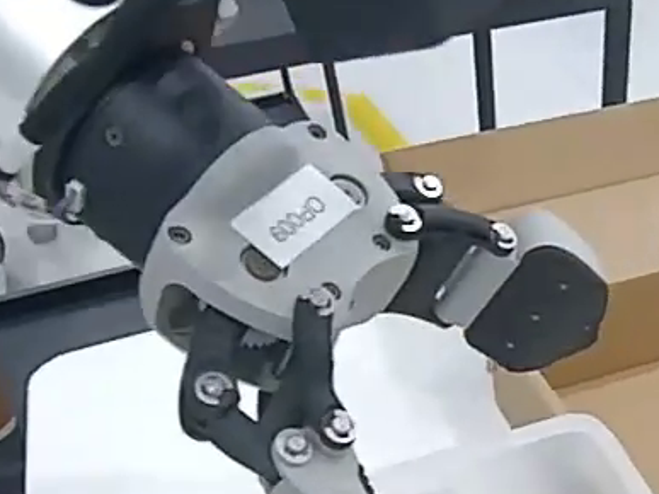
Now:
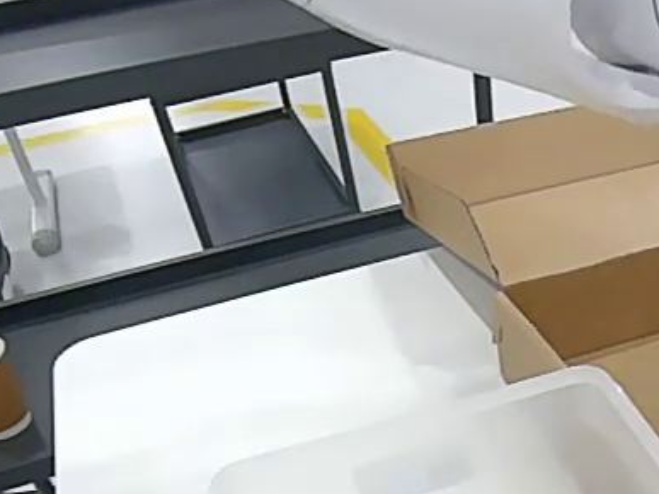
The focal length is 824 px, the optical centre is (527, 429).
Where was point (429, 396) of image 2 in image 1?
[421, 431]
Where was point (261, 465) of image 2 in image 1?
out of view
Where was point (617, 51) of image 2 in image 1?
moved
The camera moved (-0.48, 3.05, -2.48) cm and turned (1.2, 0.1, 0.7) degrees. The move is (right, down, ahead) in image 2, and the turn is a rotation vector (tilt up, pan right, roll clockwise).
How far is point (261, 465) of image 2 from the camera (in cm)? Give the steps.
Same point in image 1: out of view, so can't triangulate
Estimated depth: about 38.1 cm
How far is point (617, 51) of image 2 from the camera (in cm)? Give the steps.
Same point in image 1: it moved, so can't triangulate
Estimated depth: about 30.6 cm
